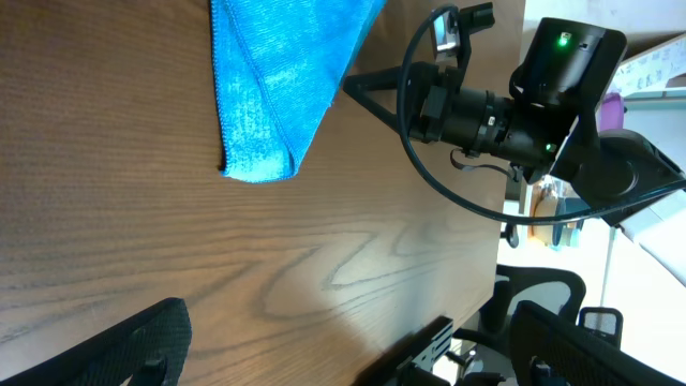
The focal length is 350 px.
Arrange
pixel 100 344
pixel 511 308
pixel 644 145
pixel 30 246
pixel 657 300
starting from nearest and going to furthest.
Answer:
pixel 100 344
pixel 30 246
pixel 644 145
pixel 511 308
pixel 657 300

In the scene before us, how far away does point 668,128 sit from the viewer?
2.516 m

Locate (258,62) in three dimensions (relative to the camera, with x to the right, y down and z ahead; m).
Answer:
(-0.068, -0.104, 0.275)

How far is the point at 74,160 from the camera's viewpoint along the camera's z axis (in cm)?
19.6

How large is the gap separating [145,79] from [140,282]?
5.24 inches

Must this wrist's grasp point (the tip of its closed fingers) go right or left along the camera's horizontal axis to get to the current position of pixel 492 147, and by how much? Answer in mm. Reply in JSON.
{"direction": "right", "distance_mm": 138}

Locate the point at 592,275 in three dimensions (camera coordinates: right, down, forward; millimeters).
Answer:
(2387, 780, 3328)

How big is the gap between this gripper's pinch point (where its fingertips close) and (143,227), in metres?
0.189

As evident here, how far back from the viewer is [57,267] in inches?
7.71

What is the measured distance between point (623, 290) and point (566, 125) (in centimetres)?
379.3

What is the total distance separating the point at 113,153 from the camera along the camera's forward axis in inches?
8.29

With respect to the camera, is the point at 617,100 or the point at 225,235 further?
the point at 617,100

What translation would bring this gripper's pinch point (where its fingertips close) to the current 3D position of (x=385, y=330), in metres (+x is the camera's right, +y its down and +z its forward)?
(0.060, 0.166, 0.413)

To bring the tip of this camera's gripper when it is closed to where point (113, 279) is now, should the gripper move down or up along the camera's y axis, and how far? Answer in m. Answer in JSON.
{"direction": "down", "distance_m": 0.020}

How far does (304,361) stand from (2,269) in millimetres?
277

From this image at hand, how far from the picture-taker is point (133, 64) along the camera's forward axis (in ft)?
0.700

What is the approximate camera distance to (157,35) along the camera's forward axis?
22.1 centimetres

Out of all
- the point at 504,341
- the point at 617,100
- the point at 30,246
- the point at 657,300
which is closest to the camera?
the point at 30,246

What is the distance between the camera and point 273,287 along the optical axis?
0.327m

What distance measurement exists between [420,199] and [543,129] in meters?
0.253

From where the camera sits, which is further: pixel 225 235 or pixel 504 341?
pixel 504 341

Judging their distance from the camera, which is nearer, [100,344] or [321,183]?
[100,344]

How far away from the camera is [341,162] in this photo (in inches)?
15.04

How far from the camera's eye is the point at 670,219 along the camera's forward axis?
0.261 m

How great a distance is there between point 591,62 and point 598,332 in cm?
182.6

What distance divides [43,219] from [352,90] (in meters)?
0.259

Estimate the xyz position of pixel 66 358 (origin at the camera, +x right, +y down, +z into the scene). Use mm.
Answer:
(-49, 29, 61)
